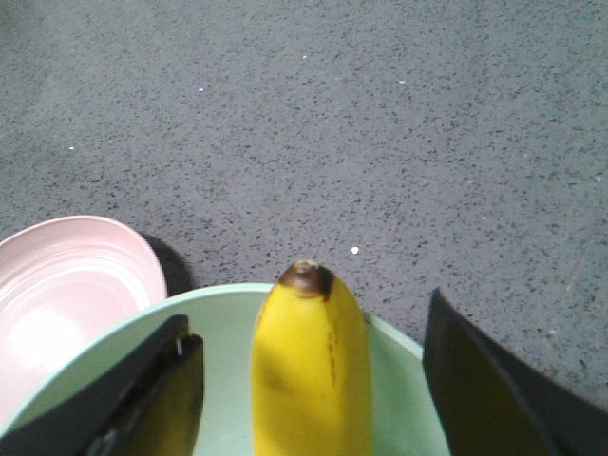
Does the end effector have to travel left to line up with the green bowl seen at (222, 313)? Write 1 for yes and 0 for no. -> 1
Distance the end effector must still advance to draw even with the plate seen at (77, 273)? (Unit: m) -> approx. 0.199 m
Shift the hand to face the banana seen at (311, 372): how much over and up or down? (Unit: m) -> left: 0.000 m, down: 0.023 m
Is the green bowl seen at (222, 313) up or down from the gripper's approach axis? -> down
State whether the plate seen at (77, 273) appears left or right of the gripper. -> left
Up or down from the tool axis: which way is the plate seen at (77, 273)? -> down
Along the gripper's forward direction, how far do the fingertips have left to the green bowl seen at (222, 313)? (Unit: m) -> approx. 0.069 m
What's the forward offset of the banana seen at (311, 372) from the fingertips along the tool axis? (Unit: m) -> approx. 0.019 m
